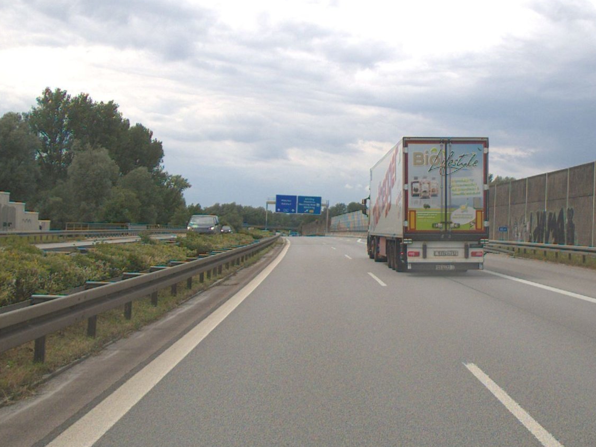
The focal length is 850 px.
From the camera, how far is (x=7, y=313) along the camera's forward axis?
8.08 m

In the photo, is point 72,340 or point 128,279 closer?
point 72,340

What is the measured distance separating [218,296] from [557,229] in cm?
2779

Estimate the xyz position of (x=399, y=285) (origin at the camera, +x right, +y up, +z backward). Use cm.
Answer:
(260, -150, -2164)

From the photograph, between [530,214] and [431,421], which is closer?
[431,421]

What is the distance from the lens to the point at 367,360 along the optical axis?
31.9ft

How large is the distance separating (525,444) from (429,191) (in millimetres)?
18694

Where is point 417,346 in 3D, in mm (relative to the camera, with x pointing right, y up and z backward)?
(1514, -1482, -10681)

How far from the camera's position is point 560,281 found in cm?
2251

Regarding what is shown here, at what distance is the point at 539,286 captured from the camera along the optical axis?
20496 millimetres

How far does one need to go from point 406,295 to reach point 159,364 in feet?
31.7

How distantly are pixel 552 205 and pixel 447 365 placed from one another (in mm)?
35890

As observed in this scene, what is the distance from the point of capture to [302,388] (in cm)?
797

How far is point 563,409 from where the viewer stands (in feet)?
22.8

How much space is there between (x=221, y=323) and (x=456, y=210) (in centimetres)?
1254

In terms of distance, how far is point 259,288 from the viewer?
20.2 metres

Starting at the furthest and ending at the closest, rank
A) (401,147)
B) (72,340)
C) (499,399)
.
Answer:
1. (401,147)
2. (72,340)
3. (499,399)

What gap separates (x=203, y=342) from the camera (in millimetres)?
11205

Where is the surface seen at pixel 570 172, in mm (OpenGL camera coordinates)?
(13053, 2333, -40011)

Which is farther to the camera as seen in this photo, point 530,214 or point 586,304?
point 530,214

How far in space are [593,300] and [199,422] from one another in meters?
12.2

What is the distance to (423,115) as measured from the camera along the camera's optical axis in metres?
24.0

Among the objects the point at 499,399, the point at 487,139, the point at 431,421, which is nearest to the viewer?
the point at 431,421
